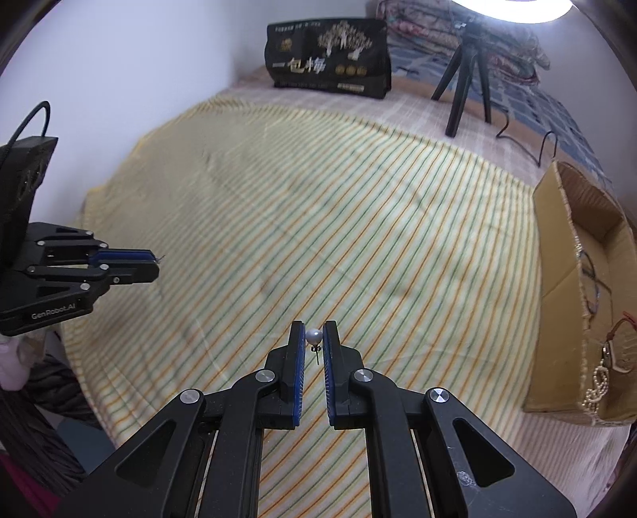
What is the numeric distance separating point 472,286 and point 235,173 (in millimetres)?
266

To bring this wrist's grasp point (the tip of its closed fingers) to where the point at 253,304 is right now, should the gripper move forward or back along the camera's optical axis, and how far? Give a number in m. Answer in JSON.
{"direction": "forward", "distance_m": 0.052}

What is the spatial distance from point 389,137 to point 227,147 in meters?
0.212

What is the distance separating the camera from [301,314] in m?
0.173

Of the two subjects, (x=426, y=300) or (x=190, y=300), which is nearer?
(x=426, y=300)

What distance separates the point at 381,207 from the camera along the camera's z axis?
0.213 meters

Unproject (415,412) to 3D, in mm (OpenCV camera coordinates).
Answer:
(33, 48, 64)

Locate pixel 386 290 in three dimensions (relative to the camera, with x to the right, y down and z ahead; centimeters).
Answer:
(5.3, 1.9, 17.4)

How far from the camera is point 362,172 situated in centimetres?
23.8

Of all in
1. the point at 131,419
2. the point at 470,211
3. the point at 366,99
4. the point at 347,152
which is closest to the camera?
the point at 131,419

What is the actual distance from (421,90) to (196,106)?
44.8cm

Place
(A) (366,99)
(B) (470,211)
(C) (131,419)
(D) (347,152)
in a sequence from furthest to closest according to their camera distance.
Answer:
(A) (366,99), (D) (347,152), (B) (470,211), (C) (131,419)

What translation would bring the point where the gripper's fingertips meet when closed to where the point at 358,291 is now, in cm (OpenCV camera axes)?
(3.2, -1.7, 4.7)

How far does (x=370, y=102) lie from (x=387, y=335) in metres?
0.358

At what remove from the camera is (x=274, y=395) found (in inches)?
2.89

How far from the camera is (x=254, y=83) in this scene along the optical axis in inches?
17.09

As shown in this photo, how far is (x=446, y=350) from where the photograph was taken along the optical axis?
0.146 m

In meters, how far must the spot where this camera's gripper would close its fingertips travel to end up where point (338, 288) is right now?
0.056

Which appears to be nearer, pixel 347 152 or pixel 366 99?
pixel 347 152

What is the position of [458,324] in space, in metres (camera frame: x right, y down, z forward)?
(0.106, 0.043, 0.153)

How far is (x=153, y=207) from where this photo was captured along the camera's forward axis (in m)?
0.253

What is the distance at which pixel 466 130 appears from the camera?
28.0cm

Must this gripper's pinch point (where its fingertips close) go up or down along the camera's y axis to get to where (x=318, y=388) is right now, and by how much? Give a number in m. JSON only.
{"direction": "down", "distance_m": 0.044}

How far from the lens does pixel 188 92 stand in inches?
14.81

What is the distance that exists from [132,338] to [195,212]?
144 millimetres

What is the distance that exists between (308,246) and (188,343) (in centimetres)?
12.7

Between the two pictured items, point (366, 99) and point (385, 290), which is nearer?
point (385, 290)
